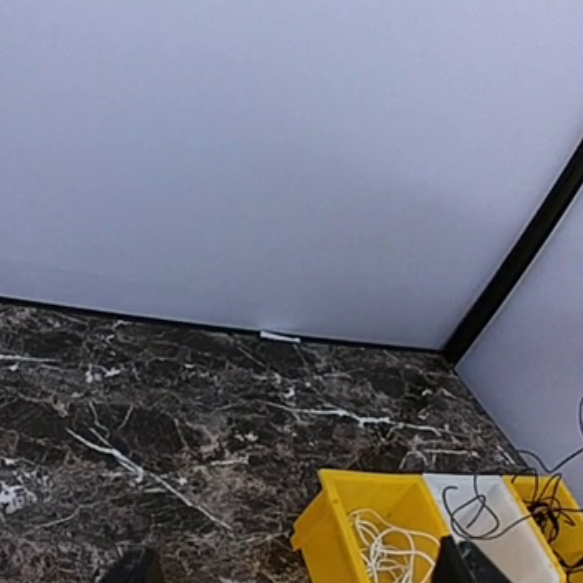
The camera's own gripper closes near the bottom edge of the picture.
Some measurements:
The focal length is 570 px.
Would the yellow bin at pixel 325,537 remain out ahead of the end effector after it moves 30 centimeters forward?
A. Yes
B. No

B

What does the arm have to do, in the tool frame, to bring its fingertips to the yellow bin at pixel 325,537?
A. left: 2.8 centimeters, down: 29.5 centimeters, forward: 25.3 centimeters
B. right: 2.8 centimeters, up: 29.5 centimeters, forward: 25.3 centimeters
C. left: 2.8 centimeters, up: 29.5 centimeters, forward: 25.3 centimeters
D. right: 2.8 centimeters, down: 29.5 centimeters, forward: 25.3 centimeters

D

